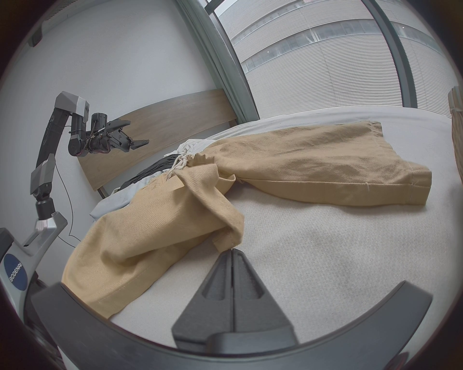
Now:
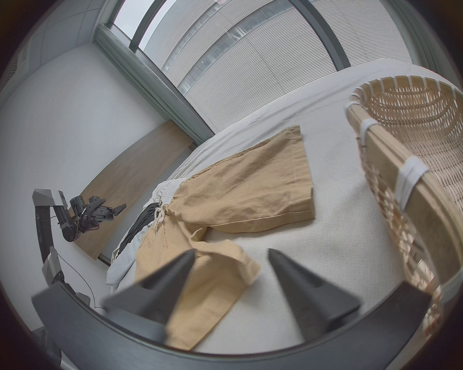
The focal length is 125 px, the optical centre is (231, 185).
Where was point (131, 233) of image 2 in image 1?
[140, 175]
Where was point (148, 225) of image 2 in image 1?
[162, 171]
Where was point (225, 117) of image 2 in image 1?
[277, 106]
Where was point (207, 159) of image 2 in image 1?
[252, 131]
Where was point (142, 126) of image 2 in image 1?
[192, 85]
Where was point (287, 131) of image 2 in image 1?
[368, 123]
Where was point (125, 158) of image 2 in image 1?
[165, 107]
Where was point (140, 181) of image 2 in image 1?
[171, 134]
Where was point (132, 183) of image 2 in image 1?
[162, 132]
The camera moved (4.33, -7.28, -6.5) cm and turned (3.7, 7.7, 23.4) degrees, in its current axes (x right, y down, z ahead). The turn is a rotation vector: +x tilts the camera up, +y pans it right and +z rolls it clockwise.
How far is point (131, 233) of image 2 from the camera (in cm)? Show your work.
In image 1: (140, 175)
Lens distortion: too large to triangulate
Depth by eye ≈ 47.7 cm
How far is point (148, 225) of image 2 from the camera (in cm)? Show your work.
In image 1: (162, 171)
Lens distortion: too large to triangulate
Depth by eye ≈ 41.9 cm
